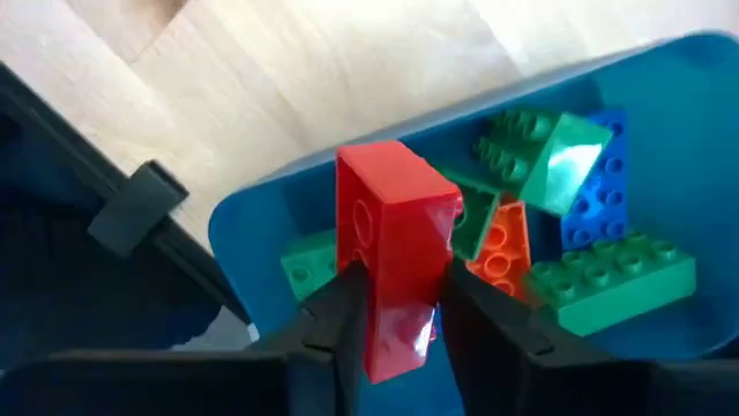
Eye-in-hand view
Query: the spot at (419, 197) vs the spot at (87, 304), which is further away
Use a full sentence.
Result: In this photo, of the spot at (419, 197) and the spot at (87, 304), the more distant one is the spot at (87, 304).
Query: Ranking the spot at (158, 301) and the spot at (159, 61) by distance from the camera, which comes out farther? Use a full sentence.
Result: Of the spot at (158, 301) and the spot at (159, 61), the more remote from the camera is the spot at (158, 301).
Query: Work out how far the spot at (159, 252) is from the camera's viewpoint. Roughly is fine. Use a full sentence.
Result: The spot at (159, 252) has a depth from the camera of 0.21 m.
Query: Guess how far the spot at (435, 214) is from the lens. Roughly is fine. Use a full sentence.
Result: The spot at (435, 214) has a depth from the camera of 0.09 m.
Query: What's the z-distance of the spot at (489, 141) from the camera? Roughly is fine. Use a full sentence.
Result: Relative to the camera, the spot at (489, 141) sits at a depth of 0.16 m.
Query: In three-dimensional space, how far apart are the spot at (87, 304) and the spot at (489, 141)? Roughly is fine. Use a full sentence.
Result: A straight line from the spot at (87, 304) to the spot at (489, 141) would be 0.25 m long.
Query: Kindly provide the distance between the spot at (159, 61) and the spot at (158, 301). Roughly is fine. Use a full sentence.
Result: Measured in 3D, the distance from the spot at (159, 61) to the spot at (158, 301) is 0.14 m.
